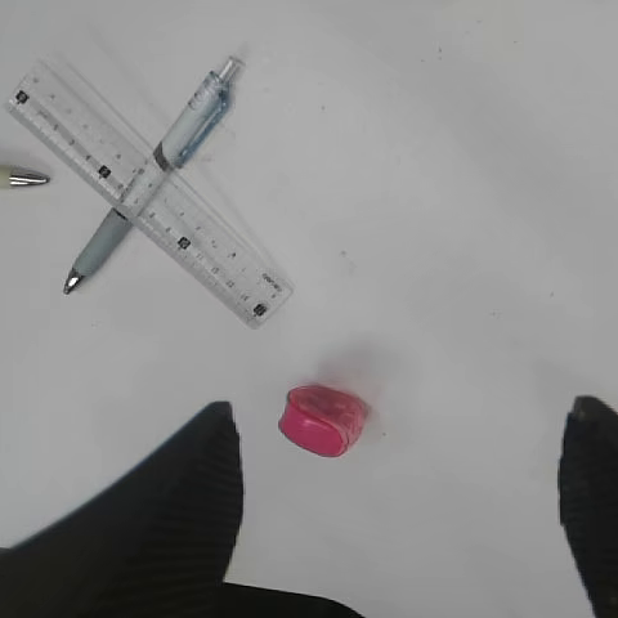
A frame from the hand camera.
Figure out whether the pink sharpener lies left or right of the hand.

Left.

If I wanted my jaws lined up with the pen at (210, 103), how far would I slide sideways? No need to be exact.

8cm left.

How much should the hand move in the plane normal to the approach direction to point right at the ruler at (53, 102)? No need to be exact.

16cm left, 3cm up.

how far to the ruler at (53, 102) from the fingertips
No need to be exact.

About 27cm.

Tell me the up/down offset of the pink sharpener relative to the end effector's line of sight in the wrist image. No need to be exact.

11cm down.

